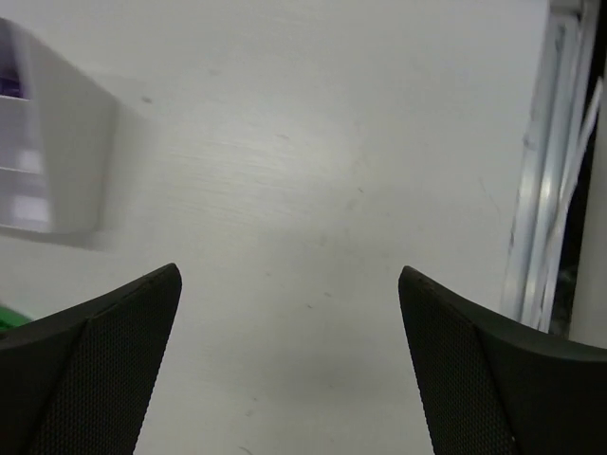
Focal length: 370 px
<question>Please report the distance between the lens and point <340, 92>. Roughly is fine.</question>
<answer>~38 cm</answer>
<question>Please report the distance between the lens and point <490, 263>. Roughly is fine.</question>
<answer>~38 cm</answer>
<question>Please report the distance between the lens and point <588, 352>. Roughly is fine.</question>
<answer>~7 cm</answer>
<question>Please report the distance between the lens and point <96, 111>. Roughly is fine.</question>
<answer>~34 cm</answer>
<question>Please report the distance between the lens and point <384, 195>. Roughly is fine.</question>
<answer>~38 cm</answer>
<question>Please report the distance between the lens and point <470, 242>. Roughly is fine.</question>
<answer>~38 cm</answer>
